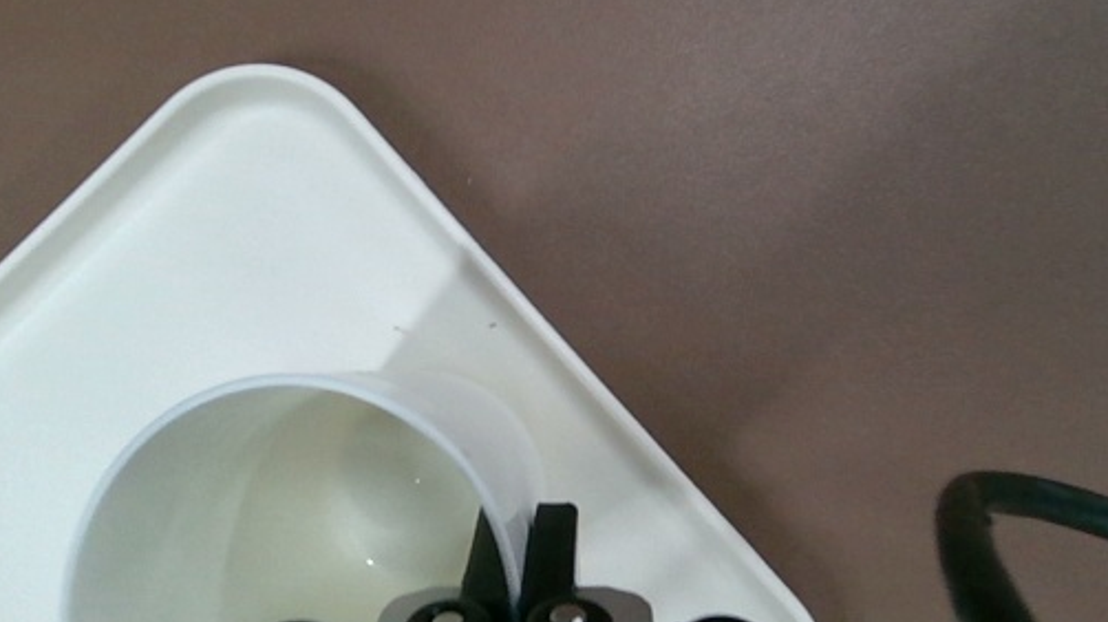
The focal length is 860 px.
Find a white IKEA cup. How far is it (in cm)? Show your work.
Location: (285, 497)
Endpoints: (73, 568), (537, 458)
Size in pixels = √((537 - 73)² + (568 - 458)²) = 477 px
True size ≈ 9.9 cm
Distance = focal length · true size / size in pixels = 860 · 9.9 / 477 = 17.8 cm
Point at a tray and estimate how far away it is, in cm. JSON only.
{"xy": [257, 234], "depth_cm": 21.4}
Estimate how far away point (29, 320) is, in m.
0.217
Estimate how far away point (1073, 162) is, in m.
0.204
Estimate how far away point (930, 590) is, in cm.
20.5
